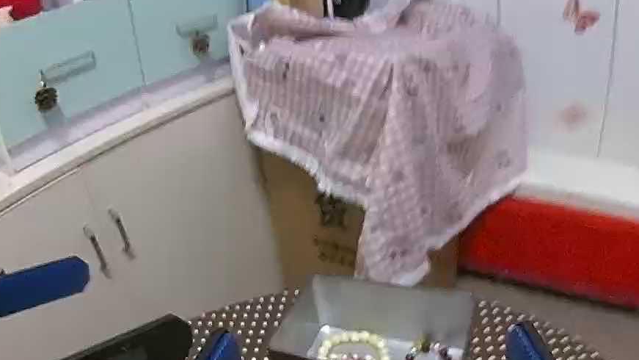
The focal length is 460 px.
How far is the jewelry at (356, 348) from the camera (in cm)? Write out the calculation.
Real span ≈ 6.2 cm
Endpoints: (322, 342), (389, 355)
Span in pixels = √((389 - 322)² + (355 - 342)²) = 68 px
Depth = focal length · real span / span in pixels = 460 · 6.2 / 68 = 41.9 cm
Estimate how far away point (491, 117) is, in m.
1.233
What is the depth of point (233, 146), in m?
1.121
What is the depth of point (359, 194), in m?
0.964
